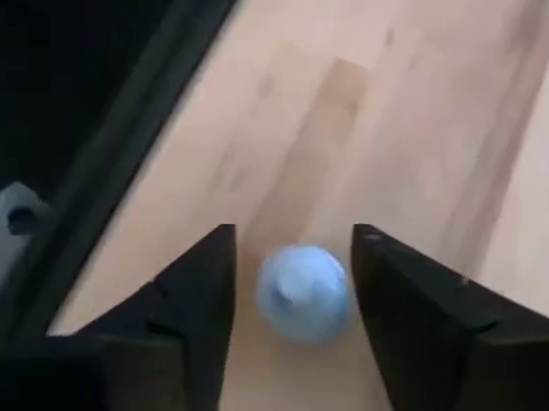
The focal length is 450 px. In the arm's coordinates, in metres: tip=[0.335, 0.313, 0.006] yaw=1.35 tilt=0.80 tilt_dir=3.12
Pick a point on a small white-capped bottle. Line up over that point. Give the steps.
Small white-capped bottle: pixel (303, 287)
Spot straight below the gripper: (301, 248)
Error right in the picture: about 0.002 m
Error up in the picture: about -0.014 m
Picture right, in the arm's axes = (cos(yaw), sin(yaw)) = (cos(1.35), sin(1.35)) = (0.219, 0.976)
Picture up, in the arm's axes = (-sin(yaw), cos(yaw)) = (-0.976, 0.219)
Move = error right * picture right + error up * picture up = 0.002 * (0.219, 0.976) + (-0.014) * (-0.976, 0.219) = (0.014, -0.001) m
Target = tip + move = (0.335, 0.313) + (0.014, -0.001) = (0.349, 0.312) m
Distance to move = sqrt(0.014^2 + (-0.001)^2) = 0.014 m
Lined up before the move (within 0.02 m)? 0.014 < 0.02, so yes
